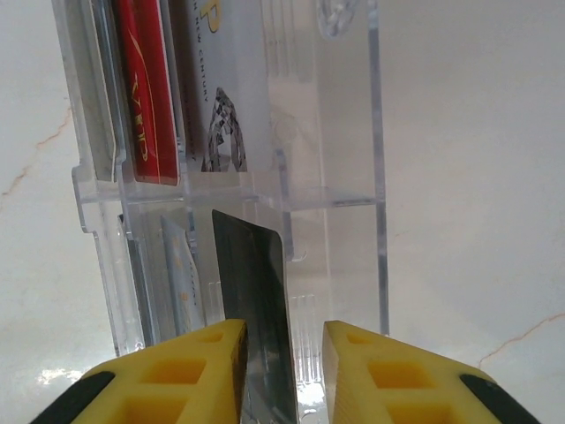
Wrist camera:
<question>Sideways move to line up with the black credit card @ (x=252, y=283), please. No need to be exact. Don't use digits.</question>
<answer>left by nine millimetres</answer>
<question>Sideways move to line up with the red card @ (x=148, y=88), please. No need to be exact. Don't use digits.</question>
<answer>left by forty-three millimetres</answer>
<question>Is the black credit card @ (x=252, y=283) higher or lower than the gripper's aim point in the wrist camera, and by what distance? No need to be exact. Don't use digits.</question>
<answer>up by twelve millimetres</answer>
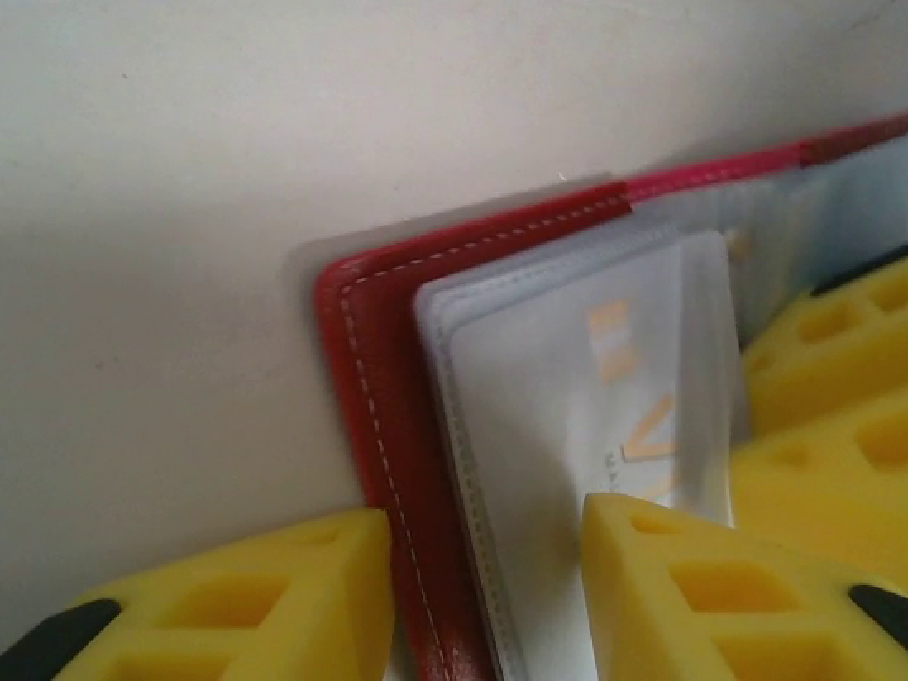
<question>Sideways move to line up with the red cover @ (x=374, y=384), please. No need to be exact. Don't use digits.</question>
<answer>left by thirteen millimetres</answer>
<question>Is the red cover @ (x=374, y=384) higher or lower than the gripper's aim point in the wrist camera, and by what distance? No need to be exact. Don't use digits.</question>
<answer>up by twenty-five millimetres</answer>
